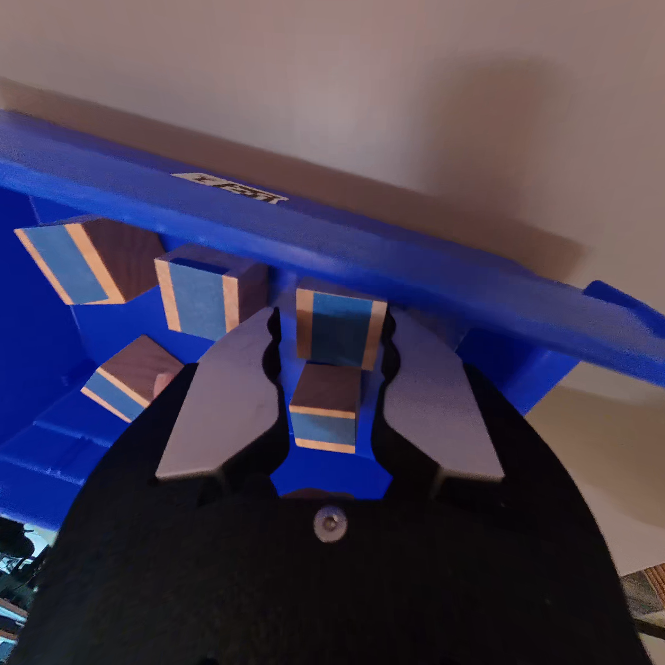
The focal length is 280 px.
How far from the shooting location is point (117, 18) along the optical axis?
0.370ft

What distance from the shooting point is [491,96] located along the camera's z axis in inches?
4.16

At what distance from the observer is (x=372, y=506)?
5.2 cm

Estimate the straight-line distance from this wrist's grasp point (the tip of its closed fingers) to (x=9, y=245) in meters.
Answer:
0.19

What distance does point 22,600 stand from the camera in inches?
81.18

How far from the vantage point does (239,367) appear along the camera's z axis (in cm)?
8.9

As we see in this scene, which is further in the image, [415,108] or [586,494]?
[586,494]

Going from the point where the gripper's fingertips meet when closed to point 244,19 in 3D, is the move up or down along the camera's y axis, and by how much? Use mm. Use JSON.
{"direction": "up", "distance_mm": 109}

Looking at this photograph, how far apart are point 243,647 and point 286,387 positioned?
0.17 metres

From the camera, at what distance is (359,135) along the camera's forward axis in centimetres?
12.0

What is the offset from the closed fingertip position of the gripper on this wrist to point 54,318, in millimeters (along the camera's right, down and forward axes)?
(-192, 1, 51)

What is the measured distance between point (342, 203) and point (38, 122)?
145mm

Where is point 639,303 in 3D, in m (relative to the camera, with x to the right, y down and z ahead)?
(0.093, -0.009, 0.085)

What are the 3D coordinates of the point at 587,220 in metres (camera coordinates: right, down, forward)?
(0.111, -0.049, 0.121)

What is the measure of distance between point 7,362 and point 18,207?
0.313 feet

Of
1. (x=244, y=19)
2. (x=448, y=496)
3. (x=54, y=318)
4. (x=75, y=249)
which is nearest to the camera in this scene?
(x=448, y=496)

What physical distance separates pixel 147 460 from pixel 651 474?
0.30 metres

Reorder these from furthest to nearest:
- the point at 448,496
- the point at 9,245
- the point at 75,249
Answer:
1. the point at 9,245
2. the point at 75,249
3. the point at 448,496

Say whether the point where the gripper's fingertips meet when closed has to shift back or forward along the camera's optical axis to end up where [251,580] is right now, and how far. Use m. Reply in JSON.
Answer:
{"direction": "back", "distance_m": 0.100}

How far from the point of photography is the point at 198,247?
13.9 cm

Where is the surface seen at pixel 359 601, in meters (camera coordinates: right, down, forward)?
(0.004, 0.039, 0.041)

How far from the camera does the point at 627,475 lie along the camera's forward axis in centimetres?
19.9

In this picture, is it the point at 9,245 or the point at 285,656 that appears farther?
the point at 9,245

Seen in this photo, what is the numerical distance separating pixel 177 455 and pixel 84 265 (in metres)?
0.12

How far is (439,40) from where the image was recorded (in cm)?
10.0

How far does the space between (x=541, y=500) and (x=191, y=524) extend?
67mm

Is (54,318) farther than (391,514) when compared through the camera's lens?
Yes
